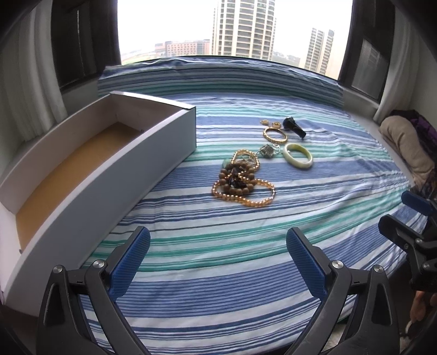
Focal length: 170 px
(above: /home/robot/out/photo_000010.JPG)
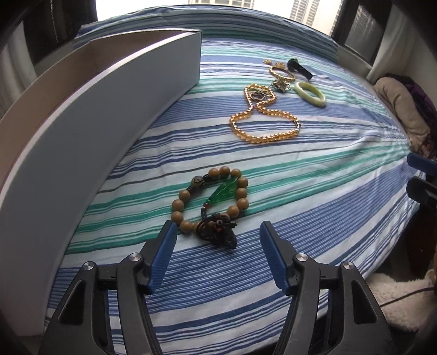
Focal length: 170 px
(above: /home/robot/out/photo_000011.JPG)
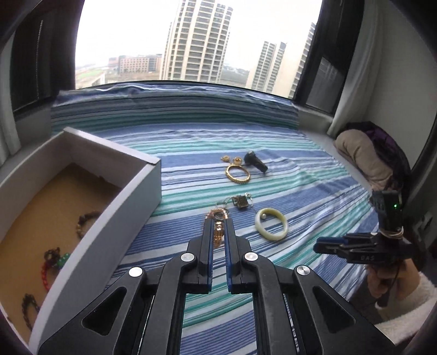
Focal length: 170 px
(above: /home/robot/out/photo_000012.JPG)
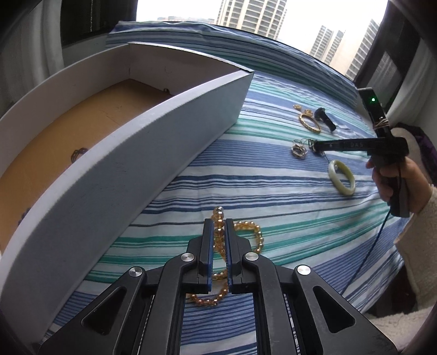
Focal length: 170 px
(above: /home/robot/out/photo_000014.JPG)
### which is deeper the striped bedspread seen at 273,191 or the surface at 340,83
The surface at 340,83.

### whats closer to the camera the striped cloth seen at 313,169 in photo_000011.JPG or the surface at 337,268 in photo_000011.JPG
The surface at 337,268 in photo_000011.JPG.

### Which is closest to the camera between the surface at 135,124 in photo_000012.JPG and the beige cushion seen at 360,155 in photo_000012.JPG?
The surface at 135,124 in photo_000012.JPG.

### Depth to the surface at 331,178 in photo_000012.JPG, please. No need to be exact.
Approximately 56 centimetres.

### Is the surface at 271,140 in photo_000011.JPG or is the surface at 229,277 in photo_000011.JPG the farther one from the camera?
The surface at 271,140 in photo_000011.JPG.

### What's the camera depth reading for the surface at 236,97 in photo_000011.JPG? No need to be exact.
Approximately 25 centimetres.

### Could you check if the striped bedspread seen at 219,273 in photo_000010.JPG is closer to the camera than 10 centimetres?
No.

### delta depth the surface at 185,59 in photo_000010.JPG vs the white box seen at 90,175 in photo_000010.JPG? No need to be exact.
Approximately 38 centimetres.

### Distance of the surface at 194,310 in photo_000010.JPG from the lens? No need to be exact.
Approximately 16 centimetres.

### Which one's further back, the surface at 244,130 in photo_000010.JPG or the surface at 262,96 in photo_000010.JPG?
The surface at 262,96 in photo_000010.JPG.

